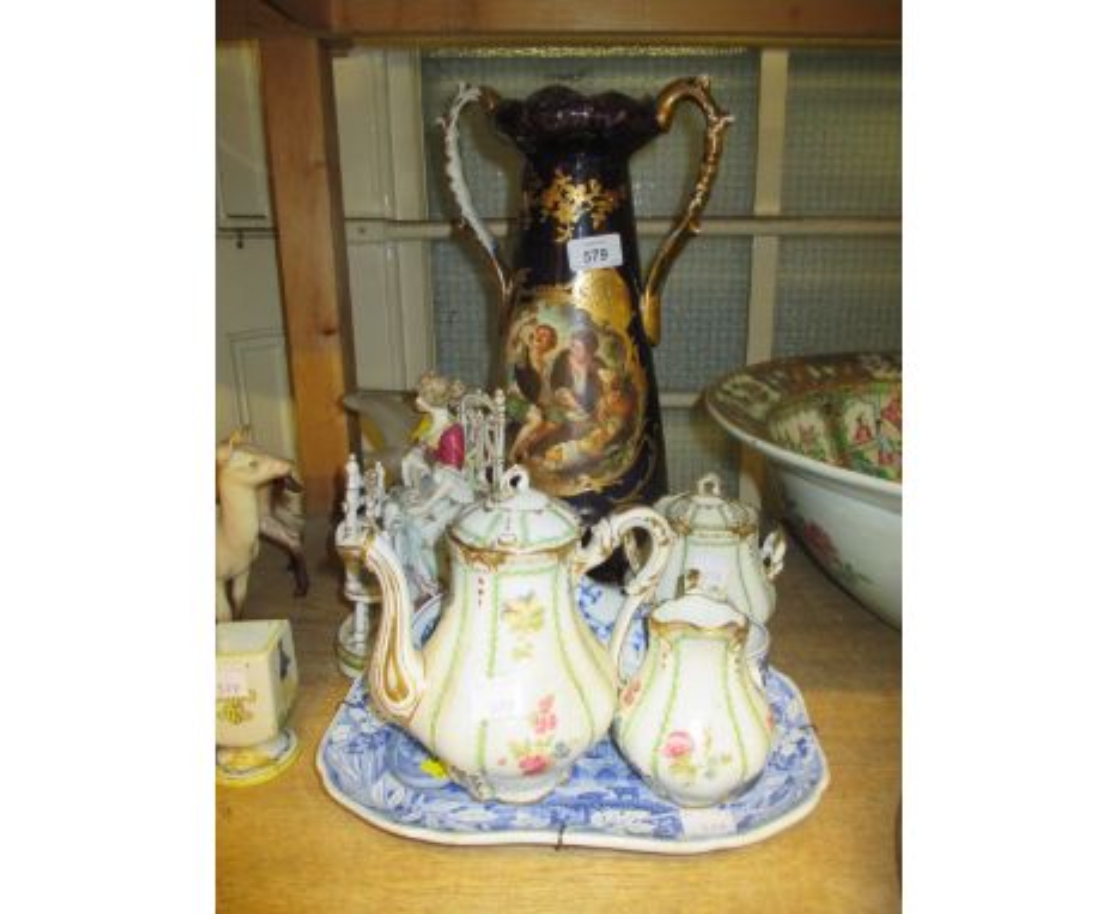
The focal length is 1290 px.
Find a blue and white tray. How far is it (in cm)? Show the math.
Pixel: (577, 802)
Edge pixels: (319, 769), (826, 783)
Apparent span = √((826 − 319)² + (783 − 769)²) = 507 px
Real span ≈ 34.0 cm
Distance from the camera = focal length × real span / apparent span = 1290 × 34.0 / 507 = 86.5 cm
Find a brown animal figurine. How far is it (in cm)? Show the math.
Pixel: (240, 515)
Edge pixels: (228, 620), (242, 431)
Apparent span = √((242 − 228)² + (620 − 431)²) = 190 px
Real span ≈ 15.3 cm
Distance from the camera = focal length × real span / apparent span = 1290 × 15.3 / 190 = 103.9 cm
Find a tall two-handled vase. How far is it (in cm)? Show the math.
Pixel: (582, 288)
Edge pixels: (573, 92), (587, 522)
Apparent span = √((587 − 573)² + (522 − 92)²) = 430 px
Real span ≈ 35.0 cm
Distance from the camera = focal length × real span / apparent span = 1290 × 35.0 / 430 = 105.0 cm
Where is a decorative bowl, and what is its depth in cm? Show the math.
Pixel: (831, 460)
Edge pixels: (786, 360), (901, 625)
Apparent span = √((901 − 786)² + (625 − 360)²) = 289 px
Real span ≈ 24.9 cm
Distance from the camera = focal length × real span / apparent span = 1290 × 24.9 / 289 = 111.1 cm
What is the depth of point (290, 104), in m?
1.20
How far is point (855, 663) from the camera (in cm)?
104.7
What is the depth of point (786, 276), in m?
1.48
